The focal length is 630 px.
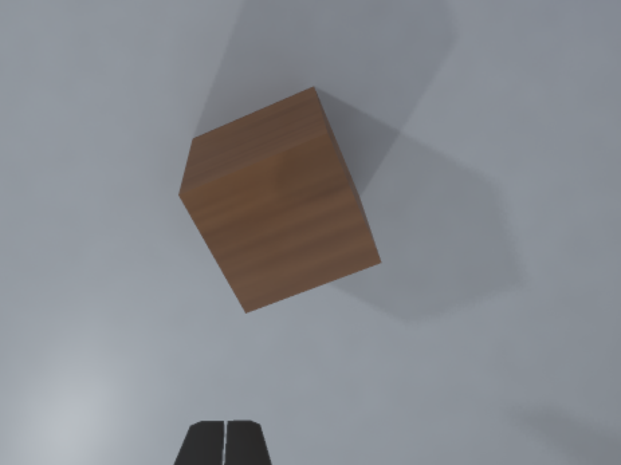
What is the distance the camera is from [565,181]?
0.671ft

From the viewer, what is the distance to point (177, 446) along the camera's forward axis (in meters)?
0.249

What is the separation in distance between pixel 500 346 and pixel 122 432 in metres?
0.147

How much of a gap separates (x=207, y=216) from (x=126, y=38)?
0.058 meters

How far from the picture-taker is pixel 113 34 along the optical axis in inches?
6.74

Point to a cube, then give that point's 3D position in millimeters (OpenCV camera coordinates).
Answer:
[276,203], at (-8, -7, 156)

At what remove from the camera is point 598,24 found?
0.181 m

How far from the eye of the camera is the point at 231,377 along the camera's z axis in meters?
0.234

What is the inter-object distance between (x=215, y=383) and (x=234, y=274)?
8.4 centimetres

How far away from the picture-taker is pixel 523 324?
0.759 ft

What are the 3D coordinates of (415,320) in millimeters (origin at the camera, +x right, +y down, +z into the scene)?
(37, 31, 227)

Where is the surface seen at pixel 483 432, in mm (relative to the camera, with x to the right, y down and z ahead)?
(69, 79, 256)

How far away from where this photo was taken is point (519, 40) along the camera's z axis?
18.1 cm

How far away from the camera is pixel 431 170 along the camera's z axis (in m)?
0.199

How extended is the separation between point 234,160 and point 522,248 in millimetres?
109
